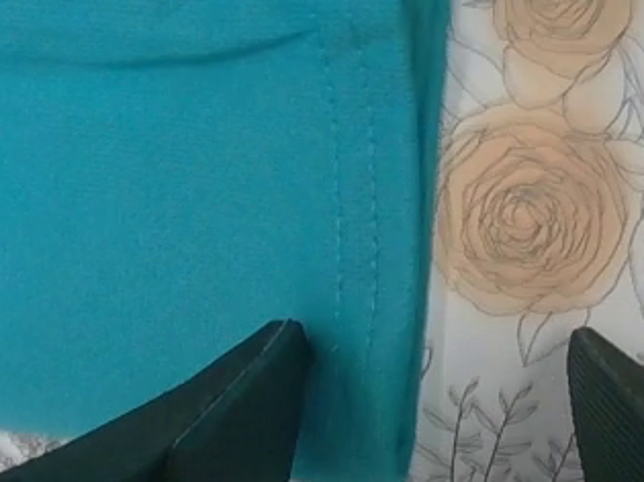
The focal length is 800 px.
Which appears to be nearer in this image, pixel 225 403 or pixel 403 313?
pixel 225 403

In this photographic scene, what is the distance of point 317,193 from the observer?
152 millimetres

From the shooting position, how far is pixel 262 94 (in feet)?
0.502

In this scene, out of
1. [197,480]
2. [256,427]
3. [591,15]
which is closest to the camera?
[197,480]

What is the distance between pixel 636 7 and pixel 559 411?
7.8 cm

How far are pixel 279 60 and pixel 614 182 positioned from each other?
0.219ft

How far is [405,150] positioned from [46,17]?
2.88 inches

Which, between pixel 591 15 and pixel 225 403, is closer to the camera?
pixel 225 403

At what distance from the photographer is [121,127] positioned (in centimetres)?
15.9

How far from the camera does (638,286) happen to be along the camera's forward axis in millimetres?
145

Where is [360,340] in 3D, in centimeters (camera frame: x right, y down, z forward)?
(0.8, 1.9, 15.2)

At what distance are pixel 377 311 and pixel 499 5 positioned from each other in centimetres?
6.2

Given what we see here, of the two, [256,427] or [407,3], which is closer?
[256,427]

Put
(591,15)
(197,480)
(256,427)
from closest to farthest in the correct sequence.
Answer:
(197,480) → (256,427) → (591,15)

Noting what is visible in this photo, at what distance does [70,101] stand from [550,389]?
0.351 feet

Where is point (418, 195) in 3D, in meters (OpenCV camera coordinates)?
(0.018, -0.009, 0.149)

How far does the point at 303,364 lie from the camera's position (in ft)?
0.484

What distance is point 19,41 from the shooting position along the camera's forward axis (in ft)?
0.531

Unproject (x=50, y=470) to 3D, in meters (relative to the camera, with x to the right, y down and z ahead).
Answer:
(-0.027, 0.023, 0.084)

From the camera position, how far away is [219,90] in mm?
155

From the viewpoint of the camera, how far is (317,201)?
0.152 meters

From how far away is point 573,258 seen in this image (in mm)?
147
